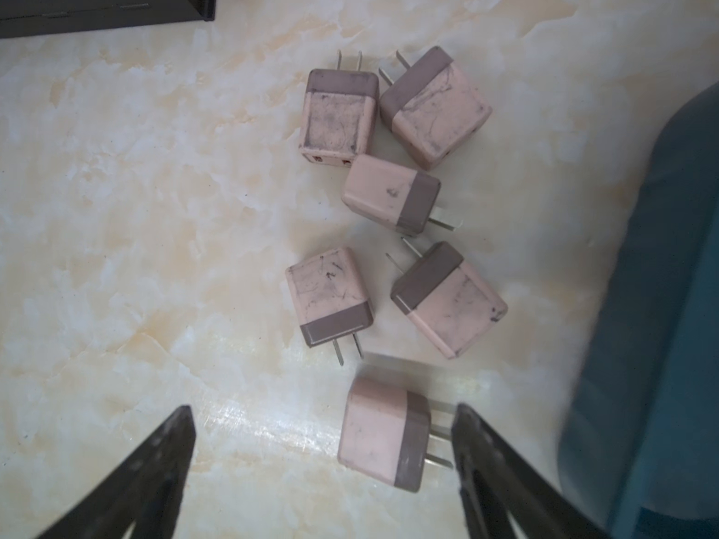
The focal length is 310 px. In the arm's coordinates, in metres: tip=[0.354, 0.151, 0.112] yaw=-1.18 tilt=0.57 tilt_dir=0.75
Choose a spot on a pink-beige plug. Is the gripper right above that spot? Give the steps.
Pink-beige plug: pixel (435, 109)
Going straight down, the gripper lands at: (363, 355)
Error right in the picture ~ 0.042 m
Error up in the picture ~ 0.128 m
Picture right, in the arm's axes = (cos(yaw), sin(yaw)) = (cos(-1.18), sin(-1.18)) = (0.381, -0.925)
Picture up, in the arm's axes = (-sin(yaw), cos(yaw)) = (0.925, 0.381)
Move = error right * picture right + error up * picture up = 0.042 * (0.381, -0.925) + 0.128 * (0.925, 0.381) = (0.134, 0.010) m
New position = tip + move = (0.354, 0.151) + (0.134, 0.010) = (0.488, 0.161) m
Distance to move = sqrt(0.134**2 + 0.010**2) = 0.134 m
Lined up (within 0.02 m)? 0.134 >= 0.02, so no
